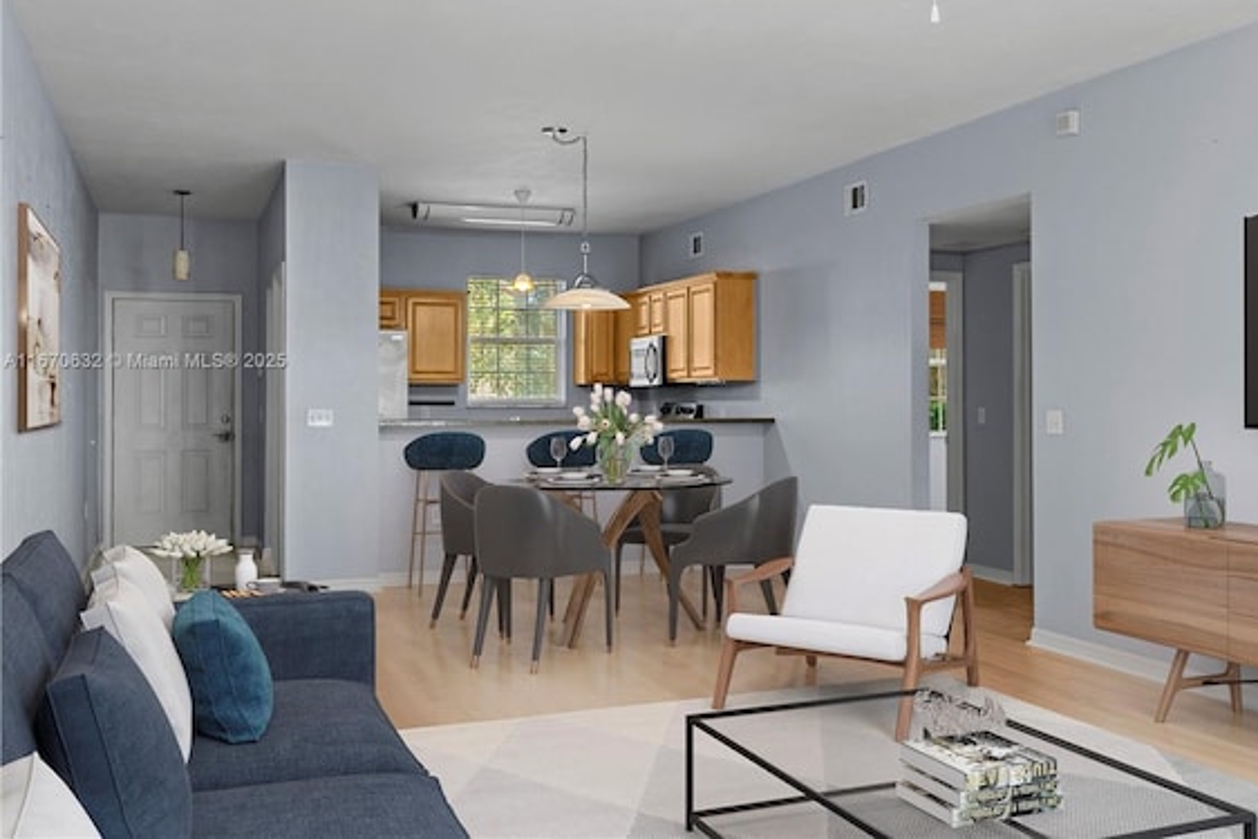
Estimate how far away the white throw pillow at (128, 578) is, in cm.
334.1
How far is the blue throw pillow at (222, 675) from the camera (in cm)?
296.1
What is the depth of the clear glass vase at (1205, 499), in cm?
496.1
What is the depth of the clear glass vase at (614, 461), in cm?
657.8
